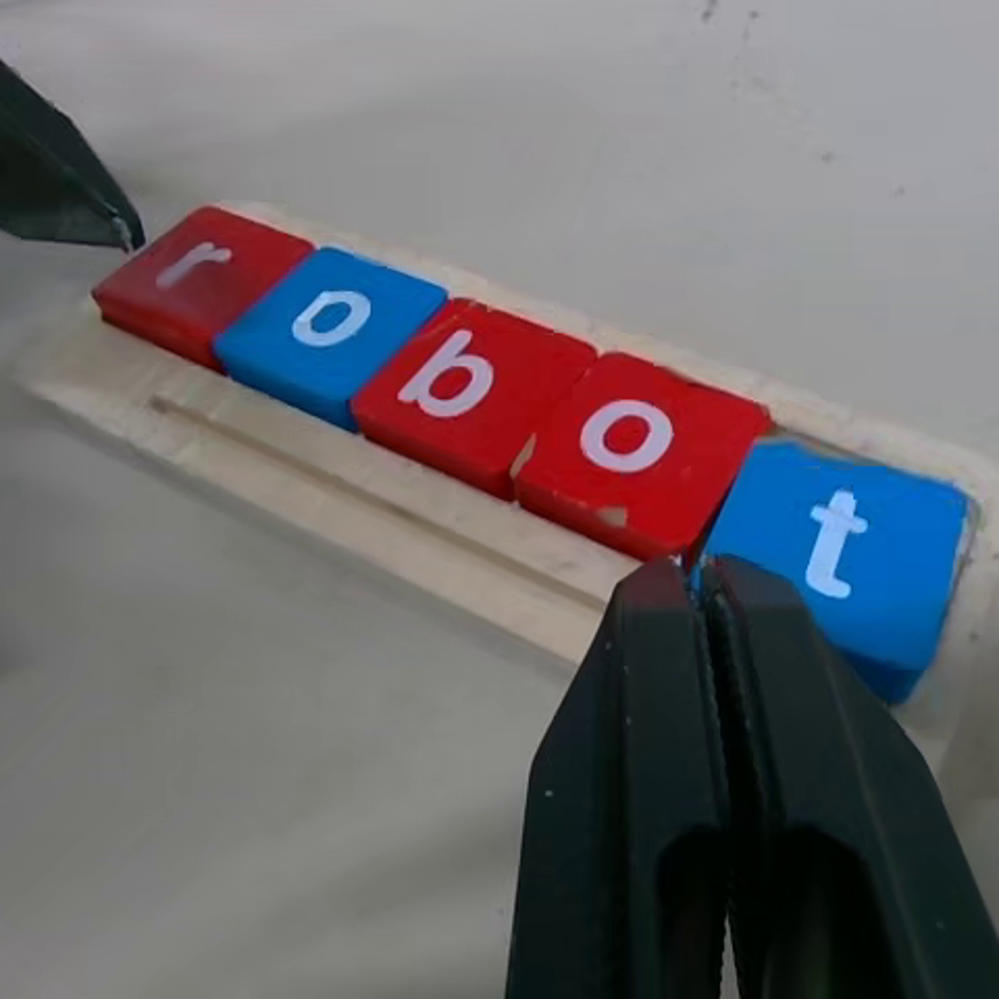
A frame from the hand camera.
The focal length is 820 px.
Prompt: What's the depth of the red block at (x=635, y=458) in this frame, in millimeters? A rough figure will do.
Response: about 126 mm

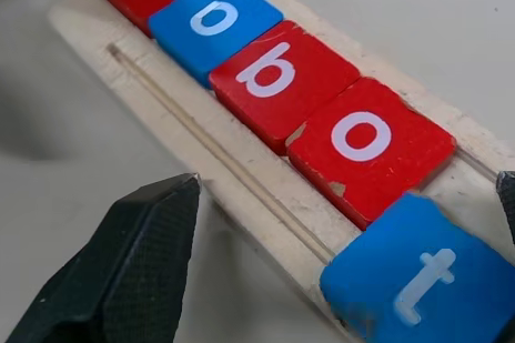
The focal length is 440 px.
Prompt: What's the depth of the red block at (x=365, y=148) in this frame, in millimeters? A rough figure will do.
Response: about 107 mm

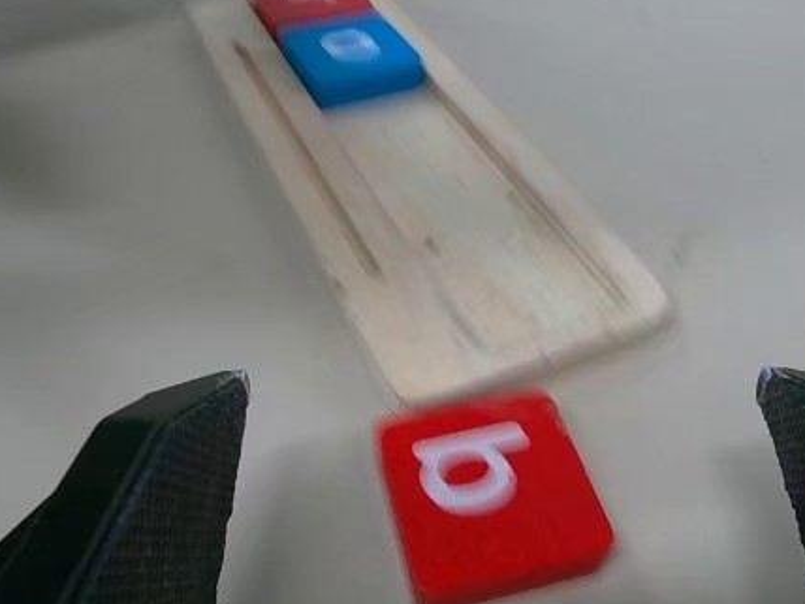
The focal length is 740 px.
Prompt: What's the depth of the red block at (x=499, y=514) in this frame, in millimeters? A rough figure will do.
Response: about 108 mm

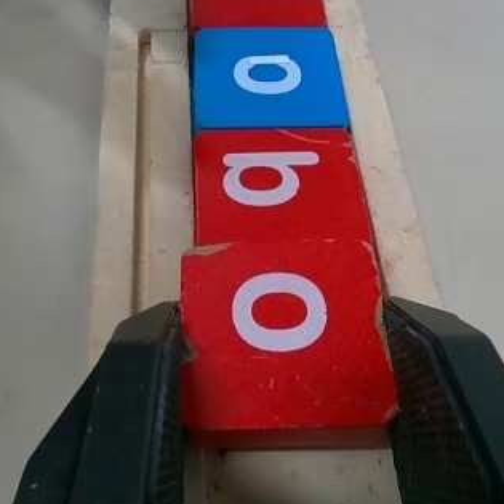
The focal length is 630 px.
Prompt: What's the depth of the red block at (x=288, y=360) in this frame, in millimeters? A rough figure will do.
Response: about 89 mm

